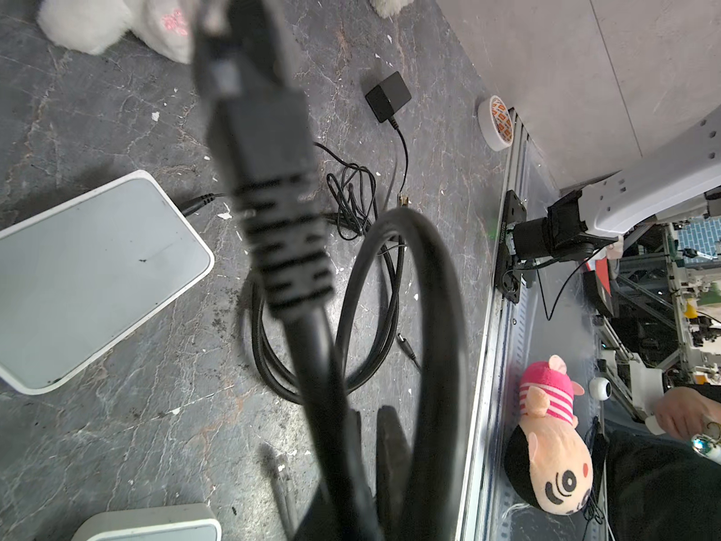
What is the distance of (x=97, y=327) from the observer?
0.539 feet

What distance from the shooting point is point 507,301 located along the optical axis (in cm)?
51.0

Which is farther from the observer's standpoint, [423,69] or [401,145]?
[423,69]

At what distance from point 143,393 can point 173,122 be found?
0.564 feet

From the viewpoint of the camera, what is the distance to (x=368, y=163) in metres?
0.339

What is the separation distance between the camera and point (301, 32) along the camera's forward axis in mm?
301

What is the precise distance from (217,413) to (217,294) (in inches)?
3.00

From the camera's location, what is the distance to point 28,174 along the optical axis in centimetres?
16.9

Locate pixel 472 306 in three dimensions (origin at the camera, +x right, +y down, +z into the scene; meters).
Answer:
(0.165, 0.048, 0.440)

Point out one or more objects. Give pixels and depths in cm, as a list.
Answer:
- flat white-grey switch (61, 281): 15.7 cm

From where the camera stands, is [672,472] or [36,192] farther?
[672,472]

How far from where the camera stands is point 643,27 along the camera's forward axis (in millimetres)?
474

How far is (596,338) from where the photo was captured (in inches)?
31.77

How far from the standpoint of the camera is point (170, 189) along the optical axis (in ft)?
0.698

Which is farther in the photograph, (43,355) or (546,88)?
(546,88)

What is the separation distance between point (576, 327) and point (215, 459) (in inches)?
31.43

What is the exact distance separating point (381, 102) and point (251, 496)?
1.206ft

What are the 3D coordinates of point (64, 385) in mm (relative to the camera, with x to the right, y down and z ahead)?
(-159, 57, 171)
